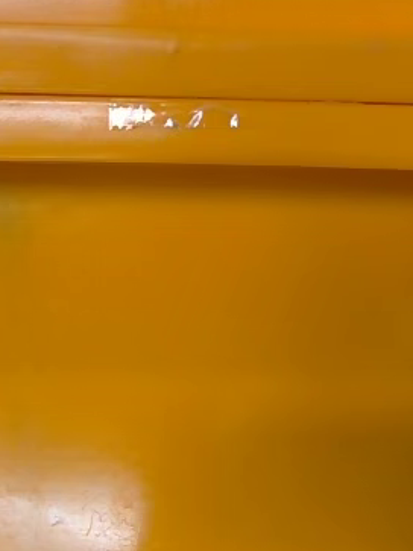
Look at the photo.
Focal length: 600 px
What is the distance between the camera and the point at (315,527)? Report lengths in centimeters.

24.8 centimeters

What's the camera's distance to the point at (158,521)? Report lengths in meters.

0.247 meters

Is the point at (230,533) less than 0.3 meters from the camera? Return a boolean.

true

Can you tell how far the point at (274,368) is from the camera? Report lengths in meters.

0.230 meters

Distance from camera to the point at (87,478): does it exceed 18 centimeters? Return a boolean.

true

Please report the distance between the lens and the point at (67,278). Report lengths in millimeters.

220 millimeters

